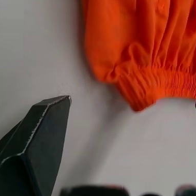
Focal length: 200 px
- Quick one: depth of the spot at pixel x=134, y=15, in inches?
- 4 inches
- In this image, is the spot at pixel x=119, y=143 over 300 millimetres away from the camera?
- no
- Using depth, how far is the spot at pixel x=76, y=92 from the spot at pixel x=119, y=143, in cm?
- 5 centimetres
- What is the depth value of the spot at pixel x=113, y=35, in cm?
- 11 centimetres
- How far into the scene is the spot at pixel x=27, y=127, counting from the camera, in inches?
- 3 inches
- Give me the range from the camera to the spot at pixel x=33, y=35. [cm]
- 11 centimetres
